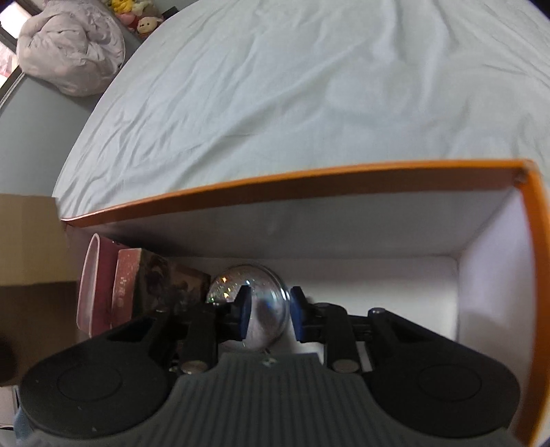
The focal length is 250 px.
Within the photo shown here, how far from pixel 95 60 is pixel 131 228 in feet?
5.146

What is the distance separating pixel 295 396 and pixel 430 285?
5.57 inches

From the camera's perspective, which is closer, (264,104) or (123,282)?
(123,282)

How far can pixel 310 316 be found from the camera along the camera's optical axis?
9.7 cm

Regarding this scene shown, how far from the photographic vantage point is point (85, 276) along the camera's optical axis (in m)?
0.142

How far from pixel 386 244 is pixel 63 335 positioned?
25.8 centimetres

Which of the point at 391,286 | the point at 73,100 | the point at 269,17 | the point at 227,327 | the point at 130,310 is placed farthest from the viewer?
the point at 73,100

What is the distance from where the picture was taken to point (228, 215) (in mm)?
120

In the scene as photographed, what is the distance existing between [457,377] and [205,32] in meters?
0.652

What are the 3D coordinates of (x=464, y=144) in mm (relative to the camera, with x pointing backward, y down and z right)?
(-163, -74, 163)

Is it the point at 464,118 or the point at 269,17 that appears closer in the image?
the point at 464,118

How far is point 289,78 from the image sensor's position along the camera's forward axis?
0.265 m

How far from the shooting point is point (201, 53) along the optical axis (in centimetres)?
38.9

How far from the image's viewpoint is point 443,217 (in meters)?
0.095

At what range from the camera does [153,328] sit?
0.243ft

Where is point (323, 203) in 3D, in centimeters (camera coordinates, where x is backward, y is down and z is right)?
(-9.9, -1.1, 2.1)

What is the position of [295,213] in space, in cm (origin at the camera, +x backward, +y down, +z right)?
(-11.1, -0.8, 1.1)

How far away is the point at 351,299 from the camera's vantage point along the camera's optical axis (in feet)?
0.547

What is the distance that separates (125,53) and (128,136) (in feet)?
5.209

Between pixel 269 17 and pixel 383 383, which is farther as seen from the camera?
pixel 269 17

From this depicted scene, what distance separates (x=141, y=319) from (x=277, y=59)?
0.339 metres

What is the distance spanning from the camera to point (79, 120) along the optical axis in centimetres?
114.5

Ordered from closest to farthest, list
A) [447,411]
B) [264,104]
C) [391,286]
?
[447,411]
[391,286]
[264,104]
